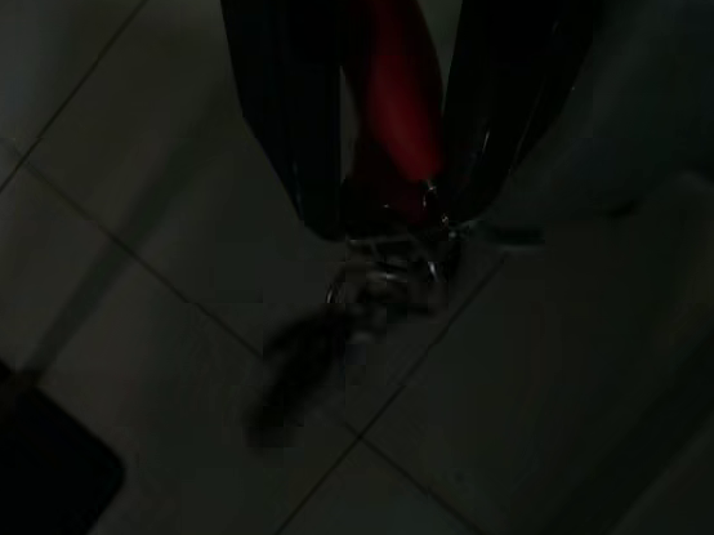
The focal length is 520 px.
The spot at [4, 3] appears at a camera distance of 31.4 inches.
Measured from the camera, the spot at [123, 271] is 27.4 inches away.
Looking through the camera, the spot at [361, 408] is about 26.7 inches away.
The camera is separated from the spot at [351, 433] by 26.5 inches.
